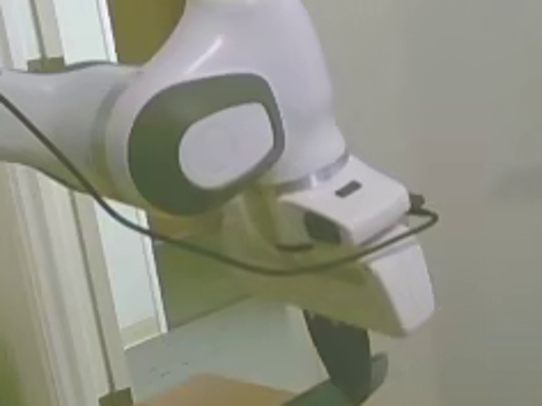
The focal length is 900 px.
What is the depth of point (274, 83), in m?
0.594
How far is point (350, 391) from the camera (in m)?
0.746
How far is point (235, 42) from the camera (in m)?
0.577
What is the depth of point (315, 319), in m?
0.729
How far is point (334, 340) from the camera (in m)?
0.725
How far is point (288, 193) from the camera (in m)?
0.631
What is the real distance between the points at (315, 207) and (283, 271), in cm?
10.4
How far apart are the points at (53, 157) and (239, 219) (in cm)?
15.9
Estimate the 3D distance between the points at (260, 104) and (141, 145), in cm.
8.2
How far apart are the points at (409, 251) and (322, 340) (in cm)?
14.1
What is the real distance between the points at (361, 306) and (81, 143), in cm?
22.6
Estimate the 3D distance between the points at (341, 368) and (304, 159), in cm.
19.6
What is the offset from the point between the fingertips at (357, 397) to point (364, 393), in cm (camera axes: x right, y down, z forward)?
0.6, -0.5, -1.0
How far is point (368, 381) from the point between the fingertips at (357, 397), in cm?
2.1
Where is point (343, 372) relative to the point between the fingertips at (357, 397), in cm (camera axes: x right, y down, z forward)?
-1.2, -2.4, -2.5
